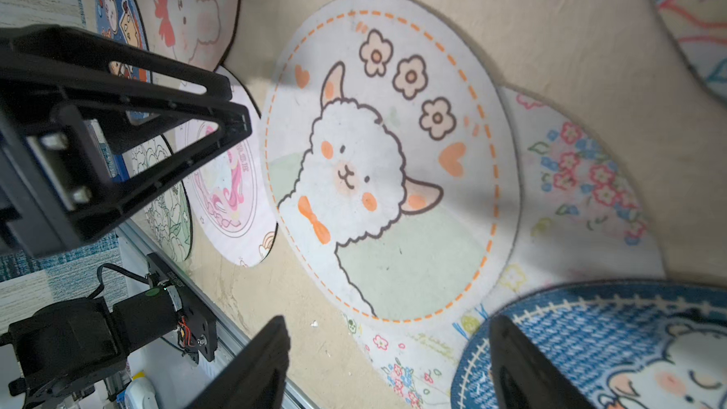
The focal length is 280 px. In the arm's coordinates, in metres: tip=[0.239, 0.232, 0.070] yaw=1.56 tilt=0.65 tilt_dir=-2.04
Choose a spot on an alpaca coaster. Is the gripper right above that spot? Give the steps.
Alpaca coaster: pixel (392, 184)
Going straight down, the gripper lands at: (453, 267)
Gap right in the picture ≈ -0.037 m
Gap up in the picture ≈ 0.036 m
Picture right, in the arm's axes = (cos(yaw), sin(yaw)) = (cos(1.56), sin(1.56)) = (0.011, 1.000)
Picture up, in the arm's axes = (-sin(yaw), cos(yaw)) = (-1.000, 0.011)
Move = gap right * picture right + gap up * picture up = -0.037 * (0.011, 1.000) + 0.036 * (-1.000, 0.011) = (-0.036, -0.037) m
Target = tip + move = (0.239, 0.232) + (-0.036, -0.037) = (0.203, 0.195) m
Length of the move = sqrt((-0.036)^2 + (-0.037)^2) = 0.052 m
Lined up (within 0.02 m)? 0.052 >= 0.02, so no
